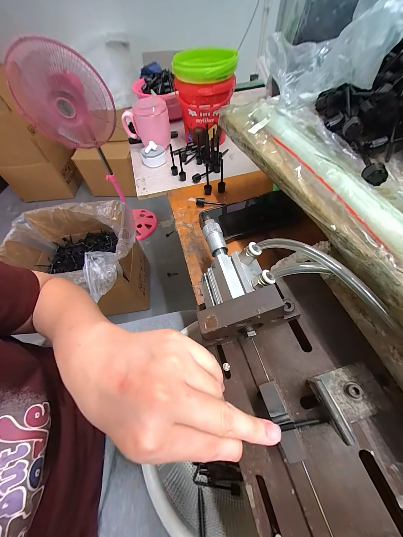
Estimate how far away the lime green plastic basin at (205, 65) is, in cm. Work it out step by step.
Opposite edges: (171, 68), (237, 63)
Real size ≈ 13.4 cm
Apparent size = sqrt((237 - 171)^2 + (68 - 63)^2) = 66 px
Focal length ≈ 190 px
Depth = focal length * real size / apparent size = 190 * 13.4 / 66 = 38.6 cm
